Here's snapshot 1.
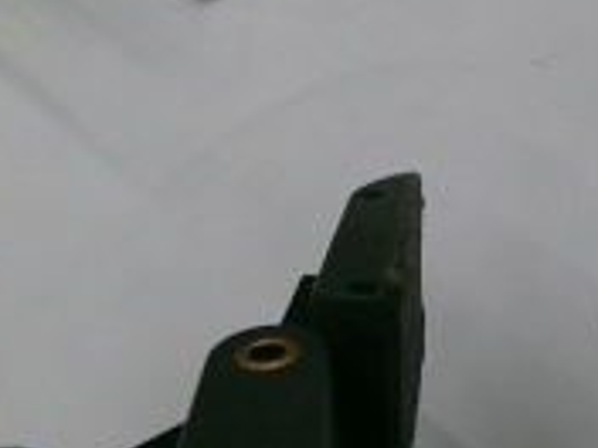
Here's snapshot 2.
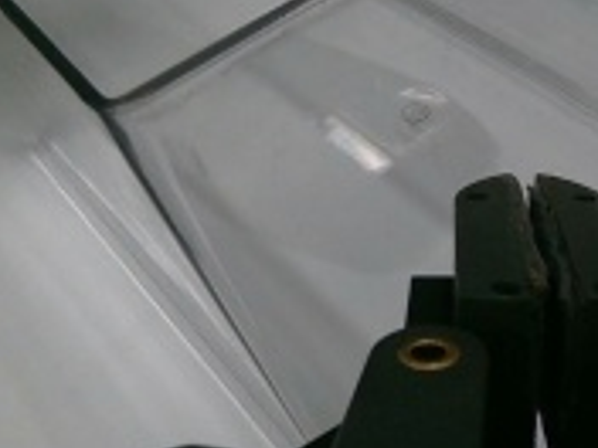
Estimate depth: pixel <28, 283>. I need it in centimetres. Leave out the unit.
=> 19.1
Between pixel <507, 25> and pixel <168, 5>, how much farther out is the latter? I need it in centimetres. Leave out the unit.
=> 3.9
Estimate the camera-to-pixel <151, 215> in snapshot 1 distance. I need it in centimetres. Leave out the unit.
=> 17.9
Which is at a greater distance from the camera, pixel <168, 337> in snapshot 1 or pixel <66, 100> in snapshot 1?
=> pixel <66, 100> in snapshot 1
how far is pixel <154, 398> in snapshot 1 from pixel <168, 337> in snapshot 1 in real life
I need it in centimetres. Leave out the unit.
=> 1.3
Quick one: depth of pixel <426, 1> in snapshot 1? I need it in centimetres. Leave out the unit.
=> 21.6
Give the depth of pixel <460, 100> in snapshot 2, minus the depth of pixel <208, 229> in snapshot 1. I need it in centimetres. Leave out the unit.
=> 3.1
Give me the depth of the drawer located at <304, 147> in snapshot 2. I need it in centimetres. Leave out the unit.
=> 20.4
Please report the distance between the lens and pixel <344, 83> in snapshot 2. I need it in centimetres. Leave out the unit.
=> 21.9
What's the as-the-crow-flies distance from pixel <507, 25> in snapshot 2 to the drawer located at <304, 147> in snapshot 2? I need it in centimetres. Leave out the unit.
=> 7.8
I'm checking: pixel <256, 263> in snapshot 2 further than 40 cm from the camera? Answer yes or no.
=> No
